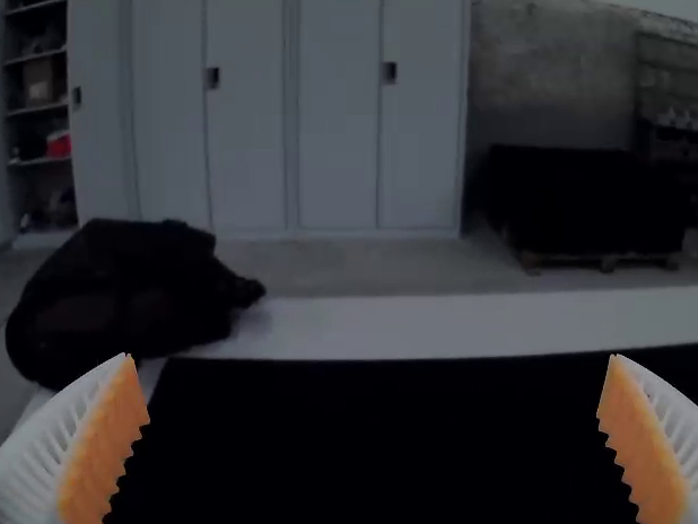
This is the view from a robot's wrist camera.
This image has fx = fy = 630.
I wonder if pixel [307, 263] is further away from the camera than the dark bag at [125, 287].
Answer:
yes
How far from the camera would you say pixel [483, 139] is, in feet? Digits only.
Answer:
12.8
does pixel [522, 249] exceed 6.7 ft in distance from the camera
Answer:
yes
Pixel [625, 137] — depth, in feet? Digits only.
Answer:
12.7
